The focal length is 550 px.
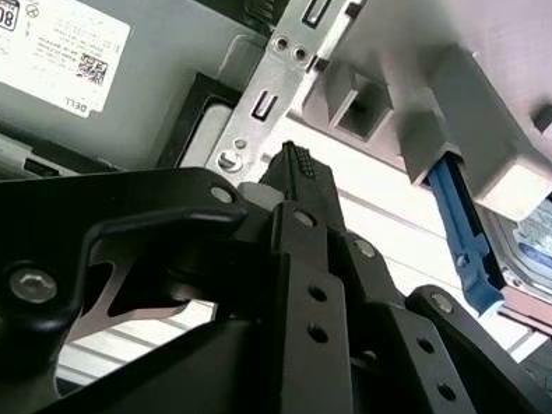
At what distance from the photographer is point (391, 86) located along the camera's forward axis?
0.364 metres

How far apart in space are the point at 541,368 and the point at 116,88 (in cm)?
185.0

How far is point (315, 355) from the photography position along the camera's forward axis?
78 mm

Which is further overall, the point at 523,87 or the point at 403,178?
the point at 403,178

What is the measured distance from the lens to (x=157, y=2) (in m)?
0.188

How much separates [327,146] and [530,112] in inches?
5.34

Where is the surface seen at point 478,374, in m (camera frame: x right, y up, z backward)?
(0.037, -0.031, -0.101)

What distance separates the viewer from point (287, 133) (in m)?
0.393

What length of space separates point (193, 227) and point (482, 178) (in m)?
0.178

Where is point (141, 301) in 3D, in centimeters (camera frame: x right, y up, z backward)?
(-2.8, -1.9, -11.2)

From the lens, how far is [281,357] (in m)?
0.075

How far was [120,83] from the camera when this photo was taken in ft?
0.672

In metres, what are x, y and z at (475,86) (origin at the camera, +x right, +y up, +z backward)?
(0.109, 0.066, -0.306)

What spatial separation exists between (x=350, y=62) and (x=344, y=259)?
0.854 feet

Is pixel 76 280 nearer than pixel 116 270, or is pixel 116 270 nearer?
pixel 76 280

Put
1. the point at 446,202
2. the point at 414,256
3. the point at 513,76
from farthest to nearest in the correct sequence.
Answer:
the point at 414,256 > the point at 513,76 > the point at 446,202

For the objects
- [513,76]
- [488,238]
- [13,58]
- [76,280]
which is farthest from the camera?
[513,76]

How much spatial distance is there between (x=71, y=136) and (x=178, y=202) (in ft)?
0.433

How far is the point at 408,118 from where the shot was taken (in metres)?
0.377

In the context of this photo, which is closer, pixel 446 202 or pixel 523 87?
pixel 446 202

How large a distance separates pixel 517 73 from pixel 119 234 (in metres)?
0.331

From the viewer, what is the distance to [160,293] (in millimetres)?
114

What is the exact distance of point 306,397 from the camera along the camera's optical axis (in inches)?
2.72
